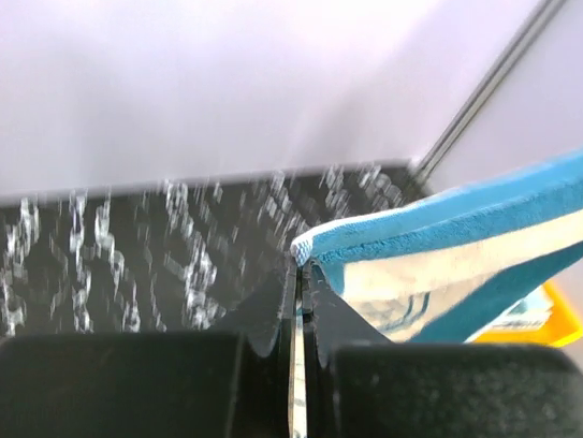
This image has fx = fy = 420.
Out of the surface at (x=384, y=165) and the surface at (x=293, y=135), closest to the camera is the surface at (x=293, y=135).
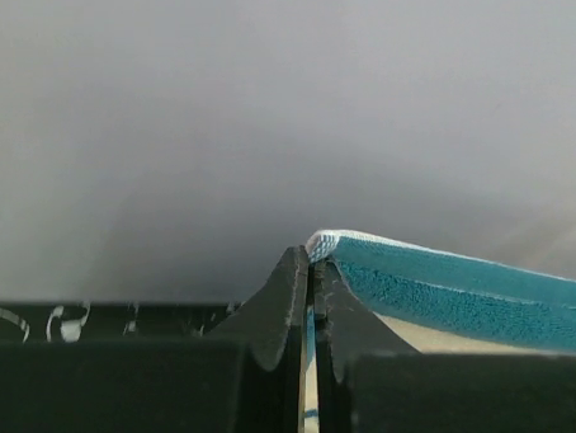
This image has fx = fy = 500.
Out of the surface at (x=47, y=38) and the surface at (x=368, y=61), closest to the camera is the surface at (x=47, y=38).
